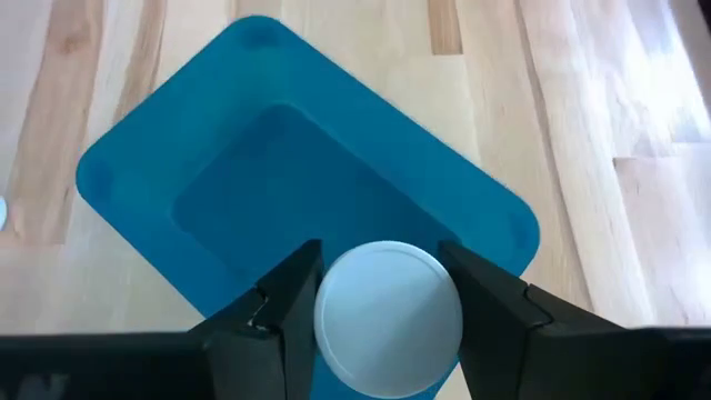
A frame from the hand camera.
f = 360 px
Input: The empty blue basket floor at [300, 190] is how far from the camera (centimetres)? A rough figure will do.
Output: 23 centimetres.
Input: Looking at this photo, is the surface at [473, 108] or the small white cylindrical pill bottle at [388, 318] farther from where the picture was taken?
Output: The surface at [473, 108].
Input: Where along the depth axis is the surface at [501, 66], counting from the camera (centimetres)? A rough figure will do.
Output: 26 centimetres.
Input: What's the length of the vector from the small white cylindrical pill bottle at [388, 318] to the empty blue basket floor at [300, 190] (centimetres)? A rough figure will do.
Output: 16 centimetres.
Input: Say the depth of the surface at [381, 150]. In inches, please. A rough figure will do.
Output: 9 inches.
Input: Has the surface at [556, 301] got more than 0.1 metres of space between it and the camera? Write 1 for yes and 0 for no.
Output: 0
